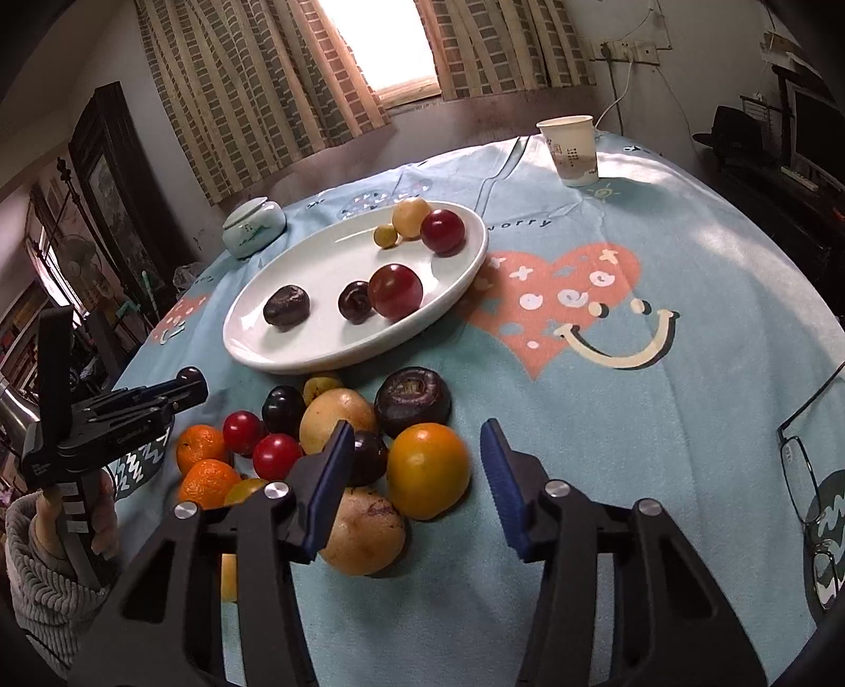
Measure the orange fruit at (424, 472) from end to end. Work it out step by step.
Real size ≈ 3.6 cm
Endpoints: (386, 472), (471, 472)
Size in the image = 471 − 386 = 85 px
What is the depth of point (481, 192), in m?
0.371
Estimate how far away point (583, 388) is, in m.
0.154
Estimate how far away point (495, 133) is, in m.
0.895
